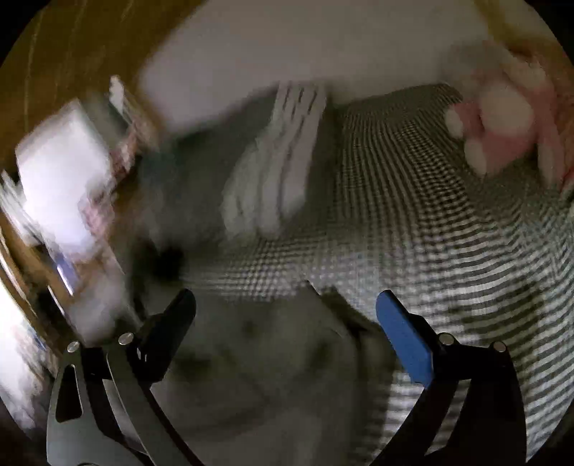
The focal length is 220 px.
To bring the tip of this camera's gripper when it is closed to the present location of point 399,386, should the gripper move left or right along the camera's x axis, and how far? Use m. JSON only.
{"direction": "right", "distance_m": 0.105}

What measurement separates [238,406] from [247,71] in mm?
1151

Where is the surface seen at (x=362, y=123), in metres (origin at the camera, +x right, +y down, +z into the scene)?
(0.243, -0.354, 0.610)

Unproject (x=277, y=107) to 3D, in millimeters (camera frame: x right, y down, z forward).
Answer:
(-31, -483, 743)

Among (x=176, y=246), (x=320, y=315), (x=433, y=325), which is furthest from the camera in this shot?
(x=176, y=246)

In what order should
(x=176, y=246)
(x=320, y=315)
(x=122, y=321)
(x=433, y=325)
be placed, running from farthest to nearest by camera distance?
(x=176, y=246) > (x=122, y=321) > (x=320, y=315) > (x=433, y=325)

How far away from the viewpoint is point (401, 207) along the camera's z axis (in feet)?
1.035

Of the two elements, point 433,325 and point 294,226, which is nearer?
point 433,325

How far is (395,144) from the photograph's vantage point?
1.438 feet

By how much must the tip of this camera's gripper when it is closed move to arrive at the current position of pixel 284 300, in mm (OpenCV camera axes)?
(-2, 58, 184)

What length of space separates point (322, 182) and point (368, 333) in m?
0.330

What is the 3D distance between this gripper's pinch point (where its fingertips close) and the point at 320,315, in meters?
0.145

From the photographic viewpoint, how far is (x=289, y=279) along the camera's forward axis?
346 mm

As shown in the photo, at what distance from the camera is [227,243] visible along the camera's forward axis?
511 mm

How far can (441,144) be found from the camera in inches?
13.59

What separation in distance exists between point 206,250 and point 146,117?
1197mm

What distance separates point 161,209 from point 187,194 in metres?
0.148

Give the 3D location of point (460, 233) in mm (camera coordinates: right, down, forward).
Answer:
(224, -2, 221)

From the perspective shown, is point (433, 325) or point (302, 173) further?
point (302, 173)

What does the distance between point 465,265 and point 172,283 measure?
1.883 ft

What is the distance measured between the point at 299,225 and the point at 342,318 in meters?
0.232

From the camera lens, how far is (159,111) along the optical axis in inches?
41.72

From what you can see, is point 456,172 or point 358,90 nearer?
point 456,172

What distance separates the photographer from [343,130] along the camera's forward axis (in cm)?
64.2

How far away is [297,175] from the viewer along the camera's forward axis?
1.459ft

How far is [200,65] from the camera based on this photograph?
31.95 inches

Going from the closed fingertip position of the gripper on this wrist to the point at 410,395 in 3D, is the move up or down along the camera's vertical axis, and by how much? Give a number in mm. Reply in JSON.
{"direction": "down", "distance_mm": 109}
